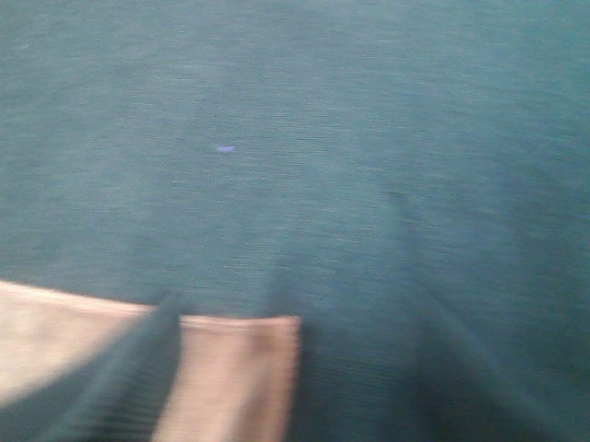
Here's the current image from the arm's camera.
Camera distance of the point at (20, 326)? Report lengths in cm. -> around 16.8cm
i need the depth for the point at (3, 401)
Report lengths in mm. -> around 157mm
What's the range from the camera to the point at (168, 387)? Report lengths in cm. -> around 9.4cm
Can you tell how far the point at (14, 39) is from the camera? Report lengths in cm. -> around 26.1cm
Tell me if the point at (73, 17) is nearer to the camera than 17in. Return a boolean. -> true
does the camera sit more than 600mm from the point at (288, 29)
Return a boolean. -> false
